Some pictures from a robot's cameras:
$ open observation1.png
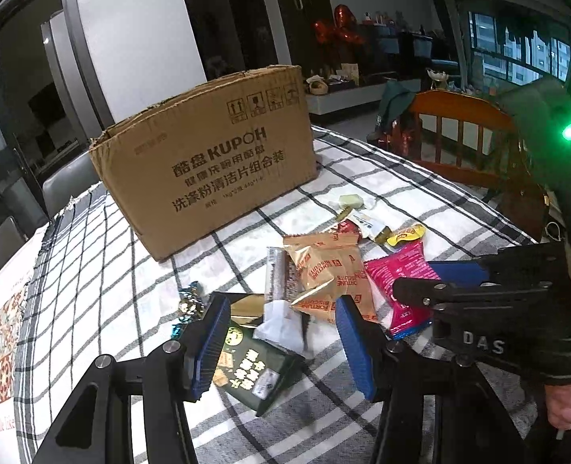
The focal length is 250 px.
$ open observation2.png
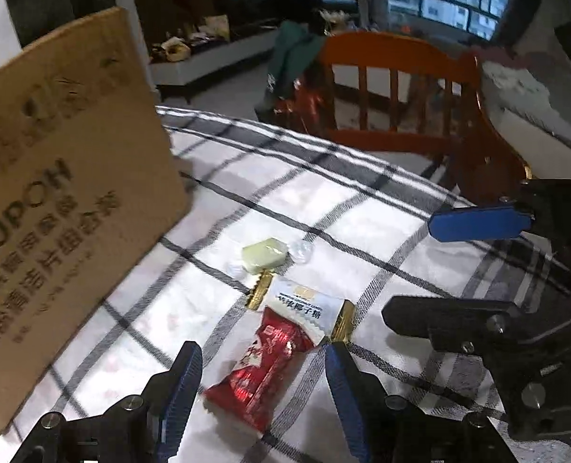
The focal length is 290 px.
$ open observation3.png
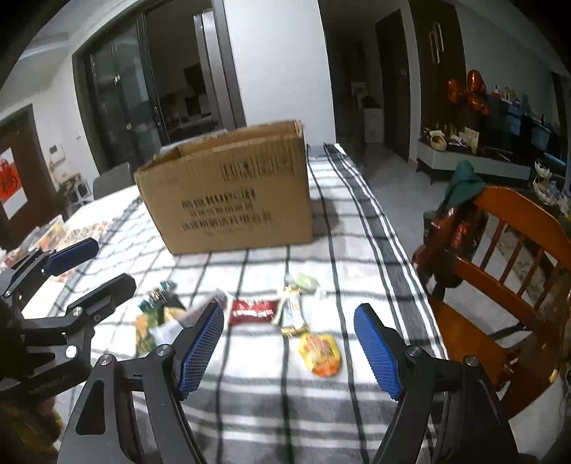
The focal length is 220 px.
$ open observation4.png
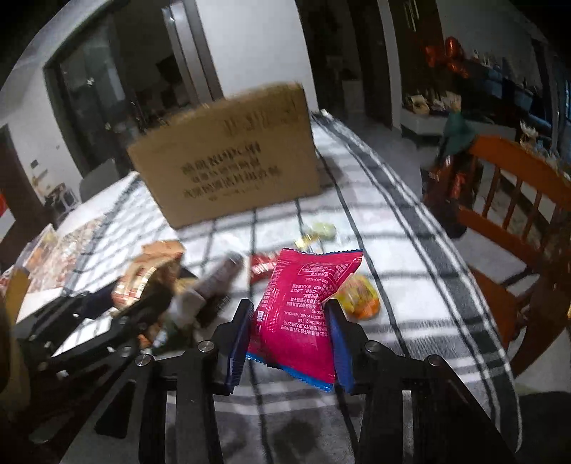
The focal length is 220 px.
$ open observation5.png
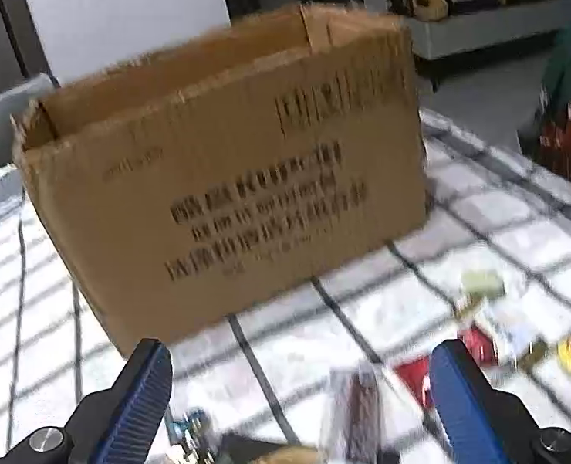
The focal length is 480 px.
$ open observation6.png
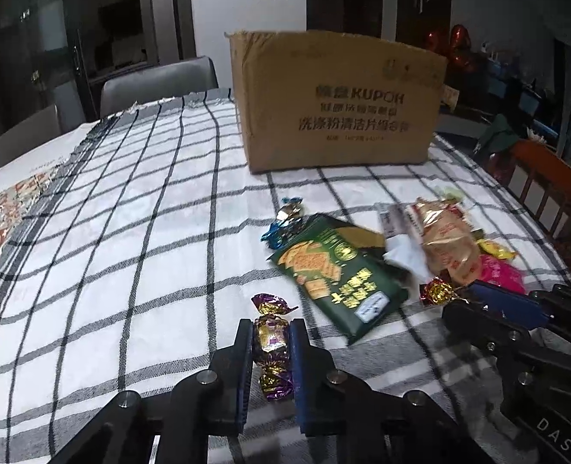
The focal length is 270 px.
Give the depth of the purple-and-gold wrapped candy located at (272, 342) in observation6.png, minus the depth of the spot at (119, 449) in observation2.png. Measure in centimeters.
6.2cm.
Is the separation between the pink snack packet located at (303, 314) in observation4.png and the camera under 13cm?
Yes.
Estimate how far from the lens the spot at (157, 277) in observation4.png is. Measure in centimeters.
12.9cm.
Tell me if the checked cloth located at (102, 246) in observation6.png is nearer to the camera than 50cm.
Yes.
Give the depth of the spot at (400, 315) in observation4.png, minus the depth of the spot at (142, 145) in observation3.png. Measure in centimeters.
-130.1cm.
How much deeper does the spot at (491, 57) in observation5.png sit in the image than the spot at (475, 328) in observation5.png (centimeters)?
224.2cm.
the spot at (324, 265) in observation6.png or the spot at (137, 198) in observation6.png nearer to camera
The spot at (324, 265) in observation6.png.
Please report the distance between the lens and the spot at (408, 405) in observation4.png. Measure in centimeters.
11.0cm.
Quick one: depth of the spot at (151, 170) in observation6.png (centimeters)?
30.3cm.
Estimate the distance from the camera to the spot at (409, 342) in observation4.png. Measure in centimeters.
14.5cm.
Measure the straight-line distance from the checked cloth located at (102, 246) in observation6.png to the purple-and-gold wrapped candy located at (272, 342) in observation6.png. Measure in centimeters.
19.2cm.
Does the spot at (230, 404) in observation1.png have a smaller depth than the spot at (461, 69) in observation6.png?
Yes.
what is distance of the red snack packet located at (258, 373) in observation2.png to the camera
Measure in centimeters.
11.5cm.
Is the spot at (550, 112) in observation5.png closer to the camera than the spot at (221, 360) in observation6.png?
No.
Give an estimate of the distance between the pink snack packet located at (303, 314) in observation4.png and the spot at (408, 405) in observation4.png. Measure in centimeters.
11.5cm.
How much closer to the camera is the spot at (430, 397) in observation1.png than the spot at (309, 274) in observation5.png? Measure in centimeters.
19.9cm.
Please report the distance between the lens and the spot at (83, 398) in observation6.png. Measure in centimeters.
10.4cm.
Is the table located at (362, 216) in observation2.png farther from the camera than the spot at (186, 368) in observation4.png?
Yes.
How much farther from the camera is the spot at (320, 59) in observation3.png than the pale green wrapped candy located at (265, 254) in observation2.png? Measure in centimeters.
83.5cm.
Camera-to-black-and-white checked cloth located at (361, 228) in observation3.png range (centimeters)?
32.1cm.
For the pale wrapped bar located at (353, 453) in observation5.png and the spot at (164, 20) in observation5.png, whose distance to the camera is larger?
The spot at (164, 20) in observation5.png.
